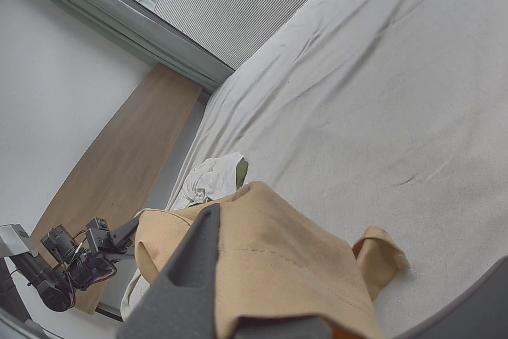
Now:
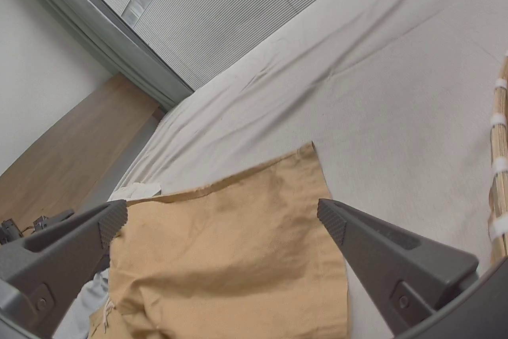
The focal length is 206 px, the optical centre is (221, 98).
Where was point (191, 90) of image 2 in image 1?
[231, 69]
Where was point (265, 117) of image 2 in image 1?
[340, 69]
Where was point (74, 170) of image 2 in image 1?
[136, 162]
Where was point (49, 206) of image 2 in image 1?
[118, 200]
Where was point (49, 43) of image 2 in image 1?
[85, 47]
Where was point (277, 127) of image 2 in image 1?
[356, 74]
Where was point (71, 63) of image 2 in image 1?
[111, 62]
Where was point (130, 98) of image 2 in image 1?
[174, 86]
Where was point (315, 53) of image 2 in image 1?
[368, 9]
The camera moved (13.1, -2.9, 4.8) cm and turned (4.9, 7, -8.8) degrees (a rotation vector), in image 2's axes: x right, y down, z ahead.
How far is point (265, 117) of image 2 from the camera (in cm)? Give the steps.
Match in image 1: (340, 69)
Lens distortion: too large to triangulate
Depth by eye ≈ 41.7 cm
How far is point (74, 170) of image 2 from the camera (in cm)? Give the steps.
Match in image 1: (136, 162)
Lens distortion: too large to triangulate
Depth by eye ≈ 88.8 cm
